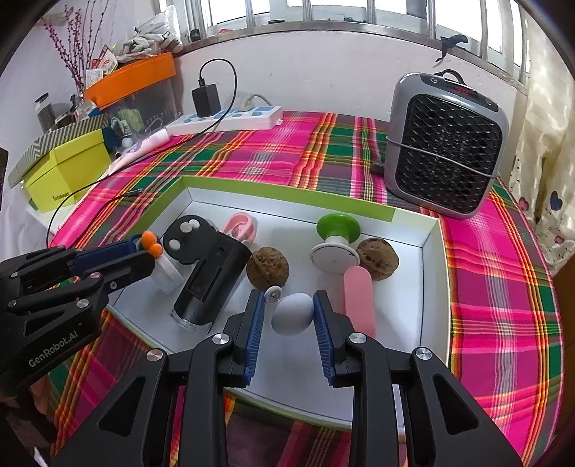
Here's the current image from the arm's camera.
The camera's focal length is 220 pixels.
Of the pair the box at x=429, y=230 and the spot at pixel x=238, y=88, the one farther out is the spot at pixel x=238, y=88.
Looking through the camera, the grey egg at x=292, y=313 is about 0.104m away.
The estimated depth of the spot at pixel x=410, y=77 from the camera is 0.127m.
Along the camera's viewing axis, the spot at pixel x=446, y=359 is 0.077m out.
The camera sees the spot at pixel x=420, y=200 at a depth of 0.184m.
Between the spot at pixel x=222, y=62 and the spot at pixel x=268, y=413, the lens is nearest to the spot at pixel x=268, y=413.
